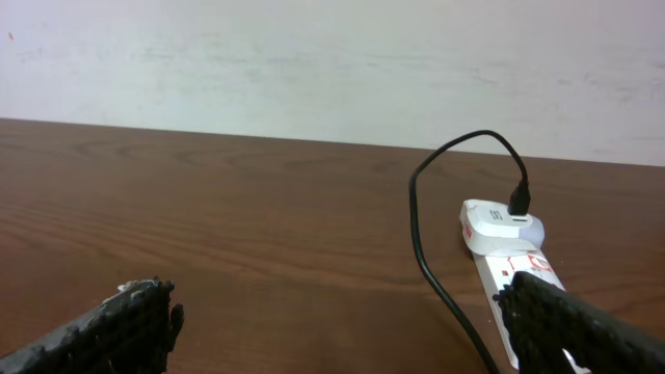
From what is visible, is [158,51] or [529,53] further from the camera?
[158,51]

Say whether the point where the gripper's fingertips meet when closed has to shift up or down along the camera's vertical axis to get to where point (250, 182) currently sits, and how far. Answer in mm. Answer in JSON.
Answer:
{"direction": "up", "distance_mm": 39}

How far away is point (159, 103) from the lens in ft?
2.131

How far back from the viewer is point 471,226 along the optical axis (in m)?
0.337

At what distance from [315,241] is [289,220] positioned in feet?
0.170

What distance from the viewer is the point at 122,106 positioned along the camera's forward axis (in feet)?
2.184

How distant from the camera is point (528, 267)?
0.321 m

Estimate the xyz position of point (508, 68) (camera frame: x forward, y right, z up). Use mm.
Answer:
(530, 284, 186)

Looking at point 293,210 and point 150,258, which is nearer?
point 150,258

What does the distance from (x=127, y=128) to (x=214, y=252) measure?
0.474 m

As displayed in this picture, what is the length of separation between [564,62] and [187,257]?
0.600m

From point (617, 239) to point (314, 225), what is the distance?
14.16 inches

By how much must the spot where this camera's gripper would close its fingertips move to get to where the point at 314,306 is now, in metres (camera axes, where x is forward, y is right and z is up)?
(0.211, -0.014, -0.076)

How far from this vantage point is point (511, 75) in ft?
1.754

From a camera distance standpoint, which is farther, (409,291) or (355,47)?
(355,47)

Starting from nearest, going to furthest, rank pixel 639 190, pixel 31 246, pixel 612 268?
pixel 612 268 < pixel 31 246 < pixel 639 190

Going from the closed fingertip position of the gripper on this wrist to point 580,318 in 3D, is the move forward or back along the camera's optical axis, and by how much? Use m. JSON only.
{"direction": "back", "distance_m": 0.030}

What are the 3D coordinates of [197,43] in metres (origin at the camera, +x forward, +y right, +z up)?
(0.582, -0.228, 0.247)

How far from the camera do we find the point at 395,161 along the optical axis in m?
0.559

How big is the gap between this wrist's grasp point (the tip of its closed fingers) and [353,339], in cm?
20.6

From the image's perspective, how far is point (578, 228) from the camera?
0.413 metres

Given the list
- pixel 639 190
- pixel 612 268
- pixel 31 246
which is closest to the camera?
pixel 612 268

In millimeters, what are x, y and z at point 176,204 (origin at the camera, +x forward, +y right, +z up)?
(452, -206, -25)

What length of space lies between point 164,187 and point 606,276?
0.553 meters

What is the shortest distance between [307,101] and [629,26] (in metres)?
0.492

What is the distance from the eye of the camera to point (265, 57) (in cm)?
57.7

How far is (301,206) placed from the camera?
44.7 centimetres
